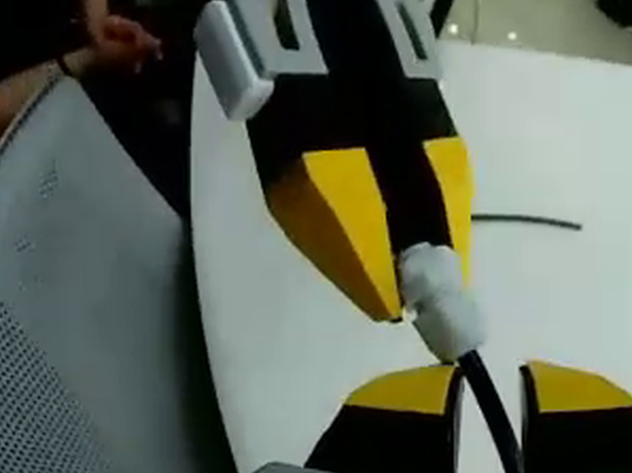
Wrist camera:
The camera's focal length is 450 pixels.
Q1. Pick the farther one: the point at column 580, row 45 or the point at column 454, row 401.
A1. The point at column 580, row 45

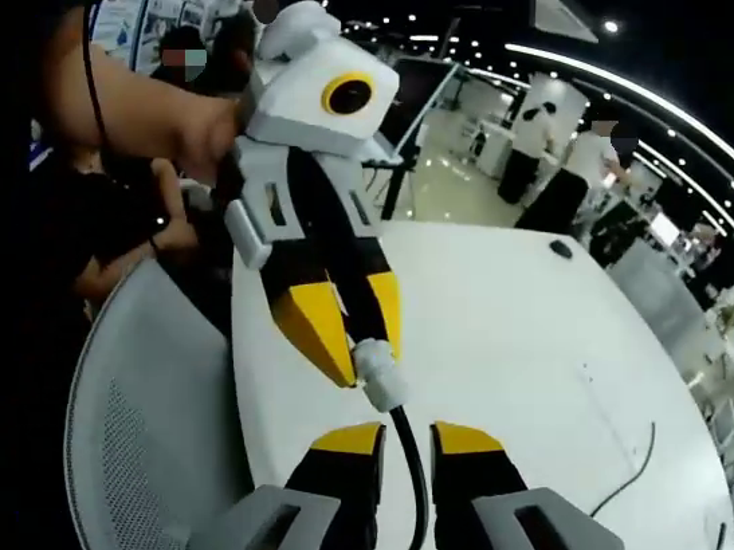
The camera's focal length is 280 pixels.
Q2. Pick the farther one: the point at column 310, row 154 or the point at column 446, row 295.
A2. The point at column 446, row 295

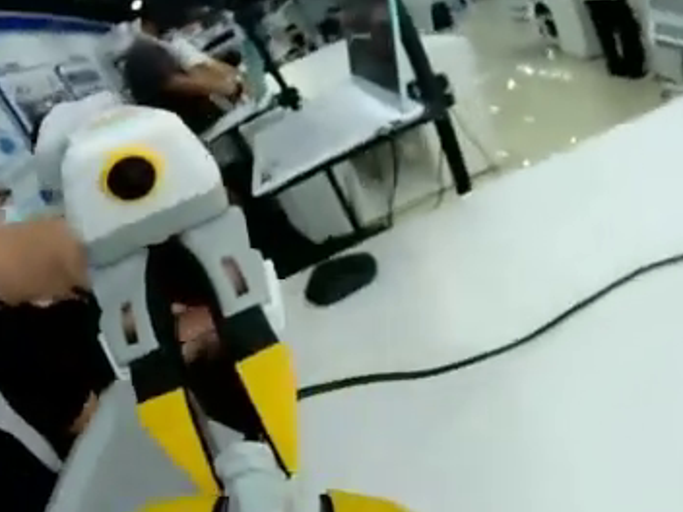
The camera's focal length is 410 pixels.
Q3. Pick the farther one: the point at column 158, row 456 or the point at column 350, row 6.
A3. The point at column 350, row 6

